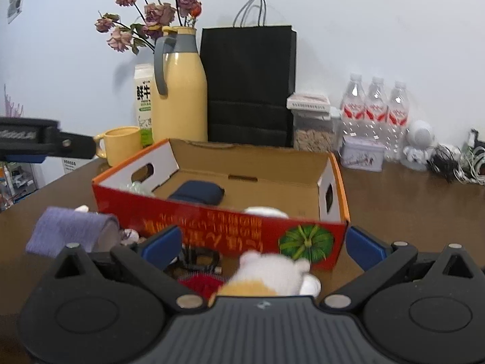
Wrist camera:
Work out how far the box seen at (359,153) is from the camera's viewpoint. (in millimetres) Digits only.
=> 567
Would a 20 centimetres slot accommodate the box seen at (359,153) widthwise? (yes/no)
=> Yes
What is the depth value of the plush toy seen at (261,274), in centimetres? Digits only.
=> 18.3
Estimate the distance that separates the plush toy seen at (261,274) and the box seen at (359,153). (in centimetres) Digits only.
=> 46.0
